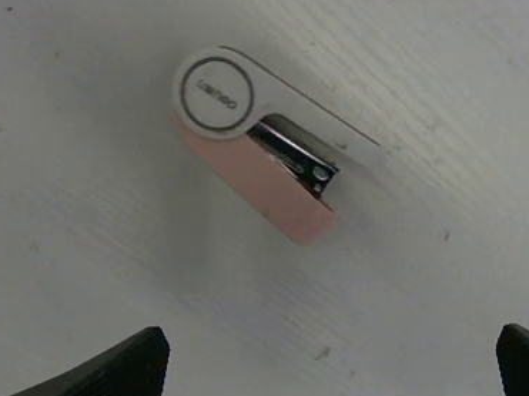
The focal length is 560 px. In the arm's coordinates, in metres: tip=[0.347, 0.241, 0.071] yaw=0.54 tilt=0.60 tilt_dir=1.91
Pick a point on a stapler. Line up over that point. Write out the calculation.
Stapler: pixel (263, 140)
Where the gripper would land: (312, 257)
Error right in the picture ≈ -0.016 m
Error up in the picture ≈ 0.043 m
Picture right, in the arm's axes = (cos(yaw), sin(yaw)) = (cos(0.54), sin(0.54)) = (0.858, 0.514)
Picture up, in the arm's axes = (-sin(yaw), cos(yaw)) = (-0.514, 0.858)
Move = error right * picture right + error up * picture up = -0.016 * (0.858, 0.514) + 0.043 * (-0.514, 0.858) = (-0.036, 0.029) m
Goal = tip + move = (0.347, 0.241) + (-0.036, 0.029) = (0.311, 0.270) m
Distance to move = sqrt((-0.036)^2 + 0.029^2) = 0.046 m
Lined up to begin with (within 0.02 m)? 0.046 >= 0.02, so no
